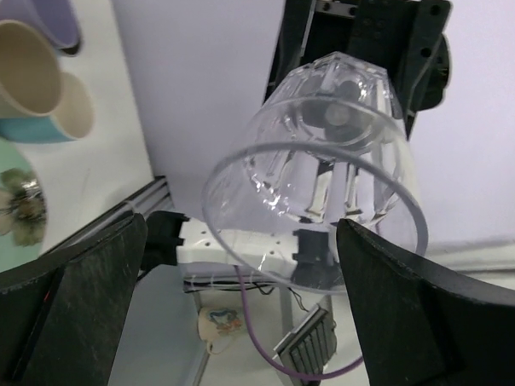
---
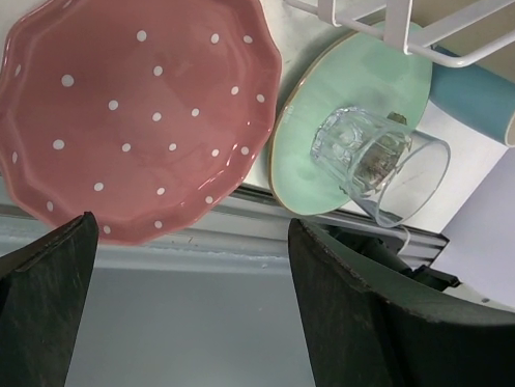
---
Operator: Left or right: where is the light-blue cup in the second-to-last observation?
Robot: Left
